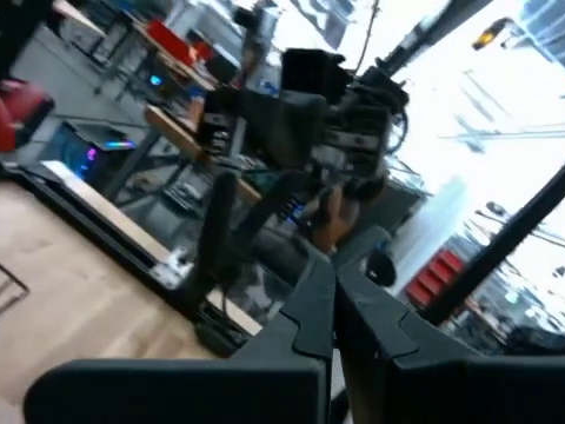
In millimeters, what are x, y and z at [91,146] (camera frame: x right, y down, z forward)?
(-945, -323, 1930)

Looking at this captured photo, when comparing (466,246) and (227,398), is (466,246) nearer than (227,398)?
No

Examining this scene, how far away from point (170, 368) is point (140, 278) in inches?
28.44

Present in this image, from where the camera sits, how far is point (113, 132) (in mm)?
2362

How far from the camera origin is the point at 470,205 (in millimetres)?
4560

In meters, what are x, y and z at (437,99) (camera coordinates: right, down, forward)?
(1.871, -1.357, 4.518)

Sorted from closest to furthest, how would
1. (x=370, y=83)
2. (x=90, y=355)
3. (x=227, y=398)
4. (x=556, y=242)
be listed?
(x=227, y=398), (x=370, y=83), (x=90, y=355), (x=556, y=242)

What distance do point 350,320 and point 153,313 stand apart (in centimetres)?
63.3

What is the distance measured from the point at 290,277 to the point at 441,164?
3.17 m

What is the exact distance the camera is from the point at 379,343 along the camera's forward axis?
6.3 centimetres

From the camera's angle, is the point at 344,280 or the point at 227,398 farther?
the point at 344,280

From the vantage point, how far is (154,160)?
2.31 meters

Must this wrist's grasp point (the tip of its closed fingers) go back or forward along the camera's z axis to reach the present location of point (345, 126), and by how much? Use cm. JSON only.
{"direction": "forward", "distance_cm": 20.7}

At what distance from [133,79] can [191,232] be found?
2844 mm

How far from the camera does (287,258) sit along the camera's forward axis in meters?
2.31

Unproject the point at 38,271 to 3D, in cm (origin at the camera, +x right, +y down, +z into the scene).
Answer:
(-34.2, 8.3, 54.6)

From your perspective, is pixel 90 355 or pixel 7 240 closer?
pixel 90 355

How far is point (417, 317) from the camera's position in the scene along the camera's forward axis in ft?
0.23

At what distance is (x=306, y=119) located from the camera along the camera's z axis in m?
0.30

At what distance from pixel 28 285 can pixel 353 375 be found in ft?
1.84

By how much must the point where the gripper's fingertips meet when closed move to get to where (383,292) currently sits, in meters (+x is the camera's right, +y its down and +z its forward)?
(0.007, -0.002, -0.026)

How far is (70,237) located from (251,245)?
1.012 ft

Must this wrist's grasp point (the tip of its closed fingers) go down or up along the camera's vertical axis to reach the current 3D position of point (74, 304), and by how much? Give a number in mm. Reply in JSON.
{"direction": "down", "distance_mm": 110}

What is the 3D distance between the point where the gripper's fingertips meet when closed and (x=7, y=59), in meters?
0.33

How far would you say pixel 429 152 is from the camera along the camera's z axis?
182.78 inches

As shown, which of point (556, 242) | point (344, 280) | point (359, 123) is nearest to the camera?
point (344, 280)

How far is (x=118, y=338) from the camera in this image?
1.797ft
